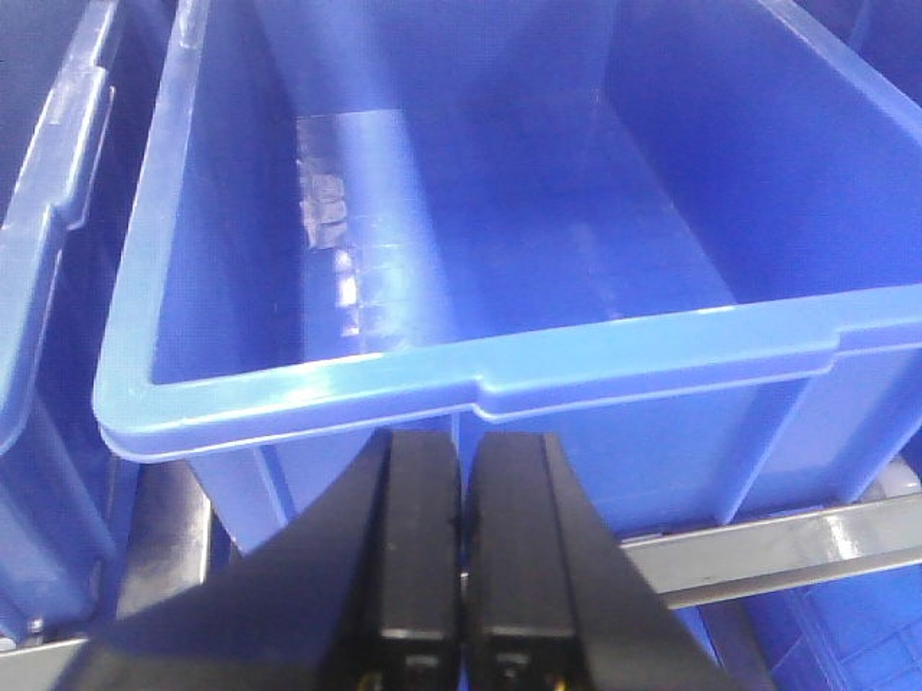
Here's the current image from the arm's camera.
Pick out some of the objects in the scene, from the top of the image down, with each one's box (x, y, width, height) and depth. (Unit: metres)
- blue plastic bin: [95, 0, 827, 550]; 0.523 m
- blue plastic bin: [0, 0, 169, 641]; 0.375 m
- blue plastic bin: [798, 0, 124, 102]; 0.502 m

